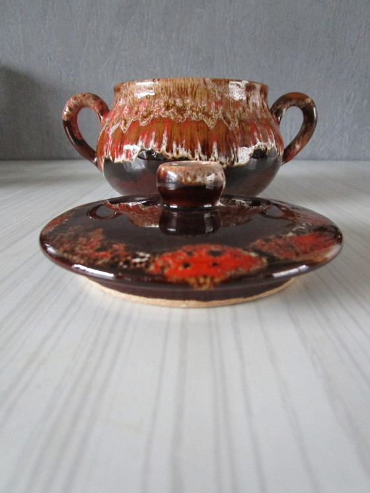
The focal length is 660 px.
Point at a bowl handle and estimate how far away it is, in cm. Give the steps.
Location: (74, 125)
Opposite edges: (81, 155), (83, 92)
Size in the image = sqrt((83 - 81)**2 + (155 - 92)**2) = 63 px
Physical size ~ 3.7 cm
Depth = focal length * physical size / size in the image = 660 * 3.7 / 63 = 38.8 cm
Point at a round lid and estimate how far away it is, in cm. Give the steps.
Location: (191, 238)
Opposite edges: (40, 238), (339, 238)
Size in the image = 339 - 40 = 299 px
Physical size ~ 10.7 cm
Depth = focal length * physical size / size in the image = 660 * 10.7 / 299 = 23.6 cm
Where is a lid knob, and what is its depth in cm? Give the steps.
Location: (190, 184)
Opposite edges: (156, 184), (224, 182)
Size in the image = sqrt((224 - 156)**2 + (184 - 182)**2) = 68 px
Physical size ~ 2.7 cm
Depth = focal length * physical size / size in the image = 660 * 2.7 / 68 = 26.2 cm
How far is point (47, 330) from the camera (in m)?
0.232
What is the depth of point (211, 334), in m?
0.227
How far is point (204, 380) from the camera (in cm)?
20.6
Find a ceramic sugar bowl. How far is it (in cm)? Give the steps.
Location: (189, 131)
Opposite edges: (67, 131), (312, 129)
Size in the image = sqrt((312 - 67)**2 + (131 - 129)**2) = 245 px
Physical size ~ 12.6 cm
Depth = focal length * physical size / size in the image = 660 * 12.6 / 245 = 33.9 cm
